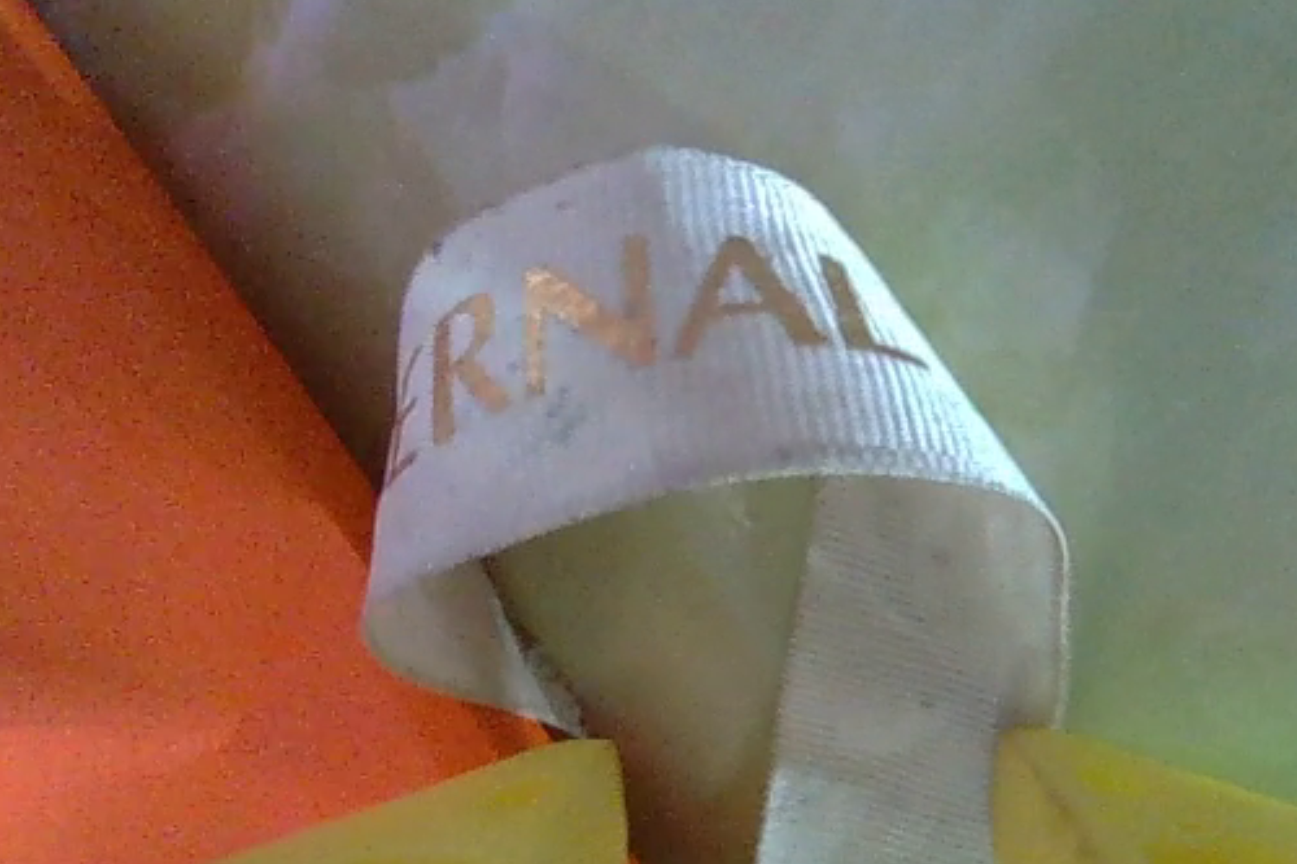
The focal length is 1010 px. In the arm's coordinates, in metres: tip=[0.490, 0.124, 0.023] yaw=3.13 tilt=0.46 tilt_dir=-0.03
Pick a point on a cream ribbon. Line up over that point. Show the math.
Cream ribbon: pixel (662, 323)
Spot straight below the gripper: (827, 759)
Offset right in the image ≈ -0.009 m
Offset up in the image ≈ 0.046 m
Image right, in the arm's axes = (cos(yaw), sin(yaw)) = (cos(3.13), sin(3.13)) = (-1.000, 0.012)
Image up, in the arm's axes = (-sin(yaw), cos(yaw)) = (-0.012, -1.000)
Move = offset right × image right + offset up × image up = -0.009 × (-1.000, 0.012) + 0.046 × (-0.012, -1.000) = (0.008, -0.046) m
Goal = tip + move = (0.490, 0.124) + (0.008, -0.046) = (0.498, 0.078) m
Distance to move = √(0.008² + (-0.046)²) = 0.047 m
Lined up before the move (within 0.02 m)? 0.047 ≥ 0.02, so no
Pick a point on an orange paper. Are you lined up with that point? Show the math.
Orange paper: pixel (172, 696)
Spot straight below the gripper: (827, 759)
Offset right in the image ≈ -0.061 m
Offset up in the image ≈ 0.004 m
Image right, in the arm's axes = (cos(yaw), sin(yaw)) = (cos(3.13), sin(3.13)) = (-1.000, 0.012)
Image up, in the arm's axes = (-sin(yaw), cos(yaw)) = (-0.012, -1.000)
Move = offset right × image right + offset up × image up = -0.061 × (-1.000, 0.012) + 0.004 × (-0.012, -1.000) = (0.061, -0.005) m
Goal = tip + move = (0.490, 0.124) + (0.061, -0.005) = (0.551, 0.119) m
Distance to move = √(0.061² + (-0.005)²) = 0.061 m
Lined up (within 0.02 m)? 0.061 ≥ 0.02, so no
